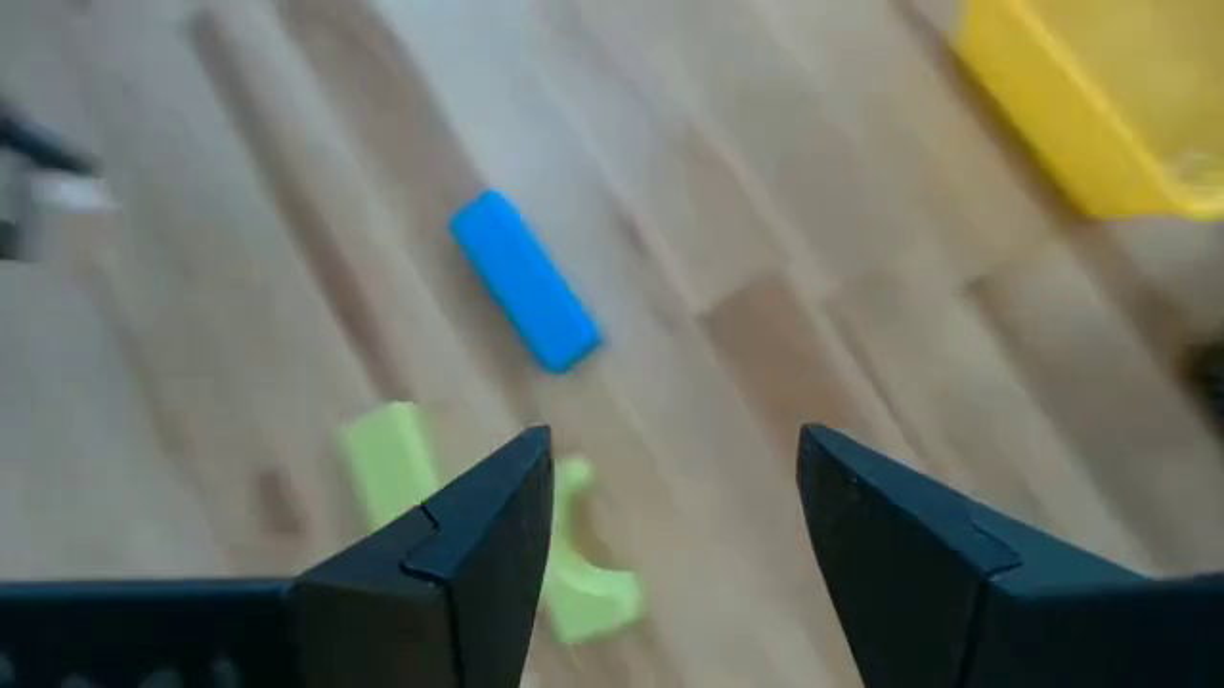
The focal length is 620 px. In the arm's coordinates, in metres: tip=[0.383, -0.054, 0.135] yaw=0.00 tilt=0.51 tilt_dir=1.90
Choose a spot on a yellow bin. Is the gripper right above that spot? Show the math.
Yellow bin: pixel (1150, 69)
Where the gripper would land: (710, 433)
Gap right in the picture ≈ 0.169 m
Gap up in the picture ≈ 0.137 m
Picture right, in the arm's axes = (cos(yaw), sin(yaw)) = (cos(0.00), sin(0.00)) = (1.000, 0.000)
Picture up, in the arm's axes = (-sin(yaw), cos(yaw)) = (0.000, 1.000)
Move = gap right × picture right + gap up × picture up = 0.169 × (1.000, 0.000) + 0.137 × (0.000, 1.000) = (0.169, 0.137) m
Goal = tip + move = (0.383, -0.054) + (0.169, 0.137) = (0.552, 0.083) m
Distance to move = √(0.169² + 0.137²) = 0.218 m
Lined up (within 0.02 m)? 0.218 ≥ 0.02, so no
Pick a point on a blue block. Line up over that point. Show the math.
Blue block: pixel (490, 232)
Where the gripper would land: (710, 433)
Gap right in the picture ≈ -0.084 m
Gap up in the picture ≈ 0.079 m
Picture right, in the arm's axes = (cos(yaw), sin(yaw)) = (cos(0.00), sin(0.00)) = (1.000, 0.000)
Picture up, in the arm's axes = (-sin(yaw), cos(yaw)) = (0.000, 1.000)
Move = gap right × picture right + gap up × picture up = -0.084 × (1.000, 0.000) + 0.079 × (0.000, 1.000) = (-0.084, 0.079) m
Goal = tip + move = (0.383, -0.054) + (-0.084, 0.079) = (0.299, 0.025) m
Distance to move = √((-0.084)² + 0.079²) = 0.115 m
Lined up before moving (within 0.02 m)? 0.115 ≥ 0.02, so no
